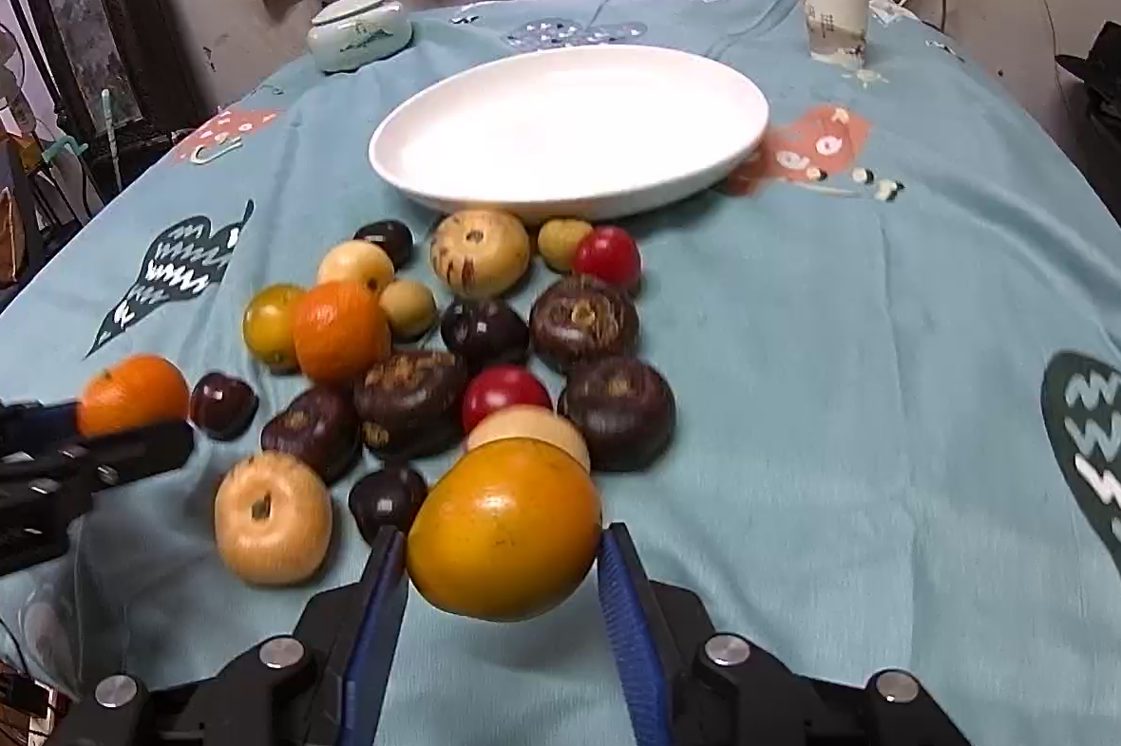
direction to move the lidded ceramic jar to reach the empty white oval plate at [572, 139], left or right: right
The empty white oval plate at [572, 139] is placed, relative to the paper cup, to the left in this shot.
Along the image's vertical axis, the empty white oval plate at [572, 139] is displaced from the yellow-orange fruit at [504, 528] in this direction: up.
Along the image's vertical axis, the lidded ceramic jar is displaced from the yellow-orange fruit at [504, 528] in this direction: up.
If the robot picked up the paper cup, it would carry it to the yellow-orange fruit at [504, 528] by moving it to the left in the frame.
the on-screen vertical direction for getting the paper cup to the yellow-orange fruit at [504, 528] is down
